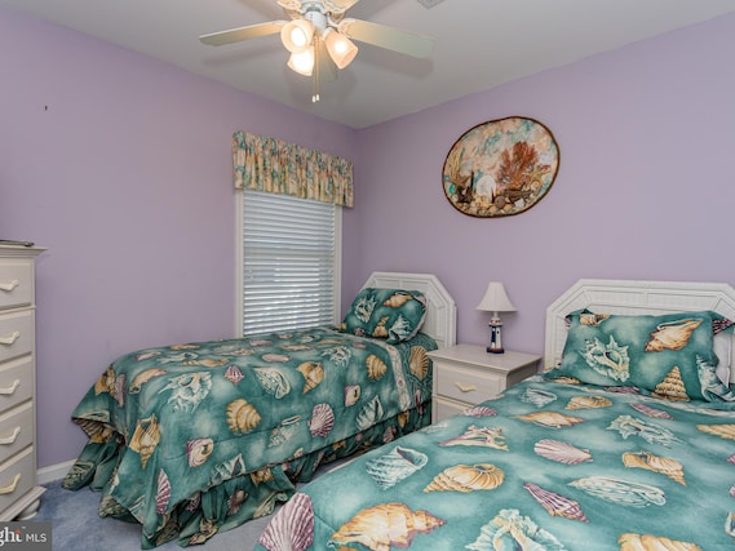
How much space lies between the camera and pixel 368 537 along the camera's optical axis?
891 millimetres

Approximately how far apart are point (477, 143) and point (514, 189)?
18.8 inches

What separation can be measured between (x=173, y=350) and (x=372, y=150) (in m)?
2.47

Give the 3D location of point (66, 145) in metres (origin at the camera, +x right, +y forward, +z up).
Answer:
(-1.75, 2.41, 0.76)

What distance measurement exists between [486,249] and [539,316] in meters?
0.63

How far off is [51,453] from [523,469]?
8.66ft

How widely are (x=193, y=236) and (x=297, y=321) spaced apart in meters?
1.14

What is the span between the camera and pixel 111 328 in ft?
8.48

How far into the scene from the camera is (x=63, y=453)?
2437 mm

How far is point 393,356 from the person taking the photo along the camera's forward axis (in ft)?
9.18

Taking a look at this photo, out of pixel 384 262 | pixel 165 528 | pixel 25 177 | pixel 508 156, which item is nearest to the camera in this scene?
pixel 165 528

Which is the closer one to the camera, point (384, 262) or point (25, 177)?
point (25, 177)

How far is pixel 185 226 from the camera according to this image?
290cm

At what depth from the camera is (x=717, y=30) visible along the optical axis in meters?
2.09

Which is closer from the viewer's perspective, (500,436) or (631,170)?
(500,436)

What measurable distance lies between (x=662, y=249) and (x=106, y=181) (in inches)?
131

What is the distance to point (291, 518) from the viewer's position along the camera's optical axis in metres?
1.04

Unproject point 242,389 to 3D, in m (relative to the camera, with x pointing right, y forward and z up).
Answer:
(-0.62, 2.05, -0.57)

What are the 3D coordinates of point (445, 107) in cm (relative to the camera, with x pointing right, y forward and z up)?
(63, 329, 136)

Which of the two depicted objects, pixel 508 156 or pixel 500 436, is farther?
pixel 508 156

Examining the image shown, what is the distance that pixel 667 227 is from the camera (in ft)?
7.39

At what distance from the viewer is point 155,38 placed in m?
2.47

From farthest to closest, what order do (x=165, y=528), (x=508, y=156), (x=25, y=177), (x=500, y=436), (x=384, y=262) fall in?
(x=384, y=262)
(x=508, y=156)
(x=25, y=177)
(x=165, y=528)
(x=500, y=436)
